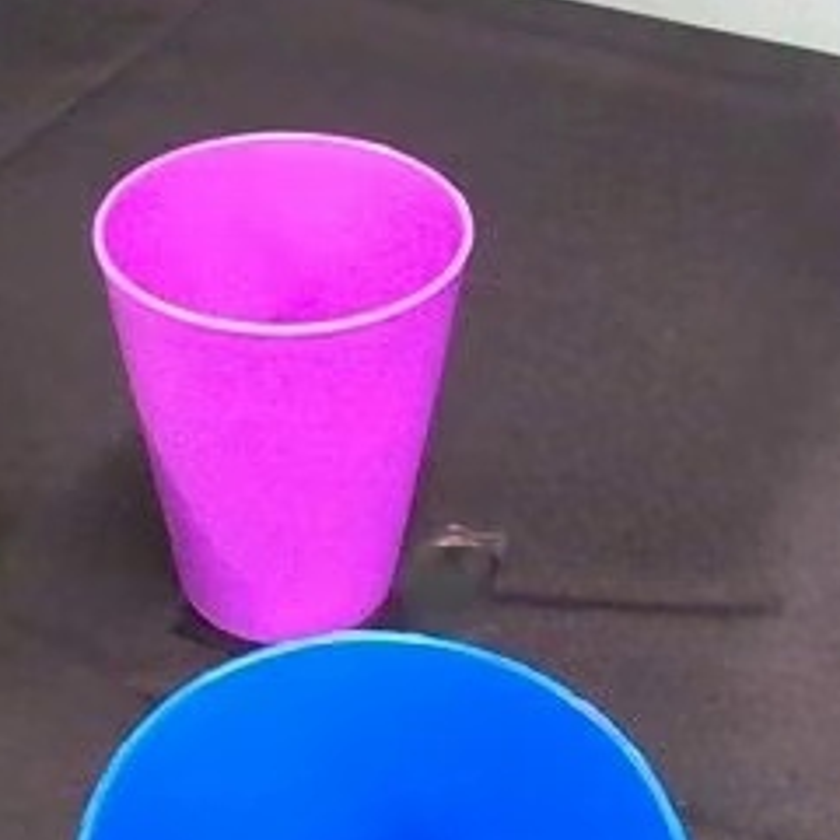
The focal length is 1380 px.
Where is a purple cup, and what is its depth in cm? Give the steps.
Location: (281, 264)
Edges: (257, 135), (378, 602)
Apparent size = √((378 − 257)² + (602 − 135)²) = 482 px
Actual size ≈ 9.2 cm
Distance = focal length × actual size / apparent size = 1380 × 9.2 / 482 = 26.3 cm
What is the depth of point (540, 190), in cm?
39.9
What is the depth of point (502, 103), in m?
0.438
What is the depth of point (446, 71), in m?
0.455
